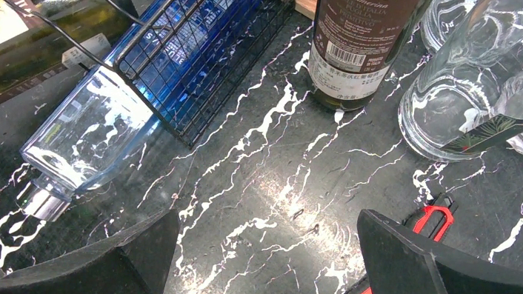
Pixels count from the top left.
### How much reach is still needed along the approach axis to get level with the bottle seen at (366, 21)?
116 mm.

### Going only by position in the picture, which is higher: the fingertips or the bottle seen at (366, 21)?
The bottle seen at (366, 21).

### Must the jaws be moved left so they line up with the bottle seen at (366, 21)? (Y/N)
N.

